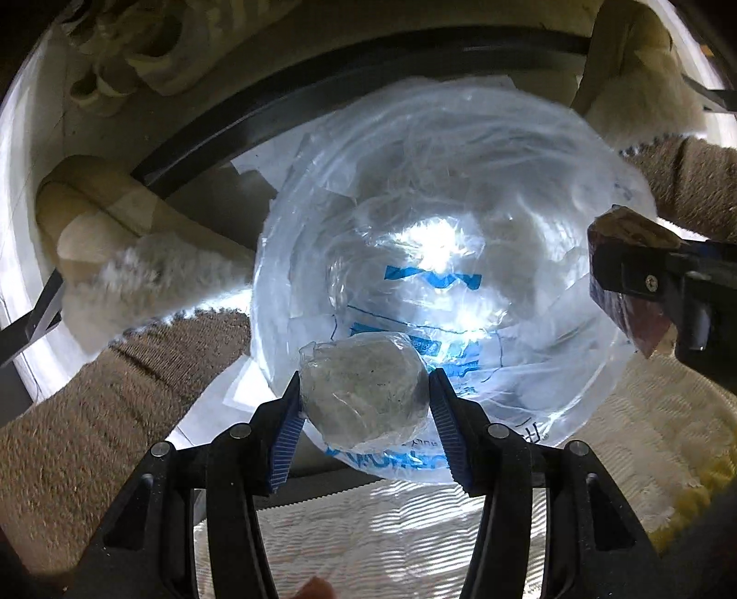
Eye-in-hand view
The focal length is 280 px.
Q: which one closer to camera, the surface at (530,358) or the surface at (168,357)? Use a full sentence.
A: Measured from the camera, the closer of the surface at (530,358) and the surface at (168,357) is the surface at (168,357).
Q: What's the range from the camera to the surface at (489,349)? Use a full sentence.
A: The estimated depth of the surface at (489,349) from the camera is 27.9 centimeters.
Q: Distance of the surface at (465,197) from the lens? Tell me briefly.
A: The depth of the surface at (465,197) is 22.9 centimeters.
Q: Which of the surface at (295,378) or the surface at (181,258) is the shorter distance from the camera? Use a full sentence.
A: In the comparison between the surface at (295,378) and the surface at (181,258), the closer to the camera is the surface at (295,378).
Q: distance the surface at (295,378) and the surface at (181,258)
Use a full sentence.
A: A straight line from the surface at (295,378) to the surface at (181,258) would be 11.4 centimeters long.
